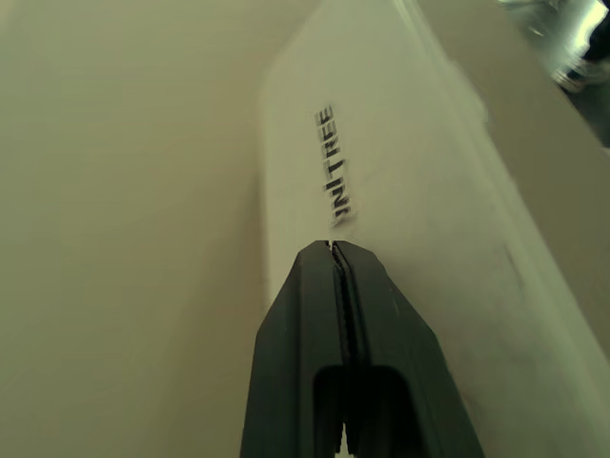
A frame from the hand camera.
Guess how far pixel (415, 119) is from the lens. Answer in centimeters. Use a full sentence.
Relative to the camera, pixel (415, 119) sits at a depth of 9.9 cm.
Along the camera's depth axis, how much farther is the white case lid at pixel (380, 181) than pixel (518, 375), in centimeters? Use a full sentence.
The extra depth of the white case lid at pixel (380, 181) over pixel (518, 375) is 3.3 cm.
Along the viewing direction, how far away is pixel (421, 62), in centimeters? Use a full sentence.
The camera's distance to pixel (421, 62) comes out to 10.1 cm.
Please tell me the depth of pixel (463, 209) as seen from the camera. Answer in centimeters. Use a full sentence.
From the viewpoint of this photo, pixel (463, 209) is 8.6 cm away.
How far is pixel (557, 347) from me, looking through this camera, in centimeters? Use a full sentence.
The z-distance from the camera to pixel (557, 347) is 6.8 cm.
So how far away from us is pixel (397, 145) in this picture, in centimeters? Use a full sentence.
The photo places pixel (397, 145) at a depth of 10.2 cm.
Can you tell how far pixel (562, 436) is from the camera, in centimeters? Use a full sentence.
Pixel (562, 436) appears at a camera distance of 6.7 cm.
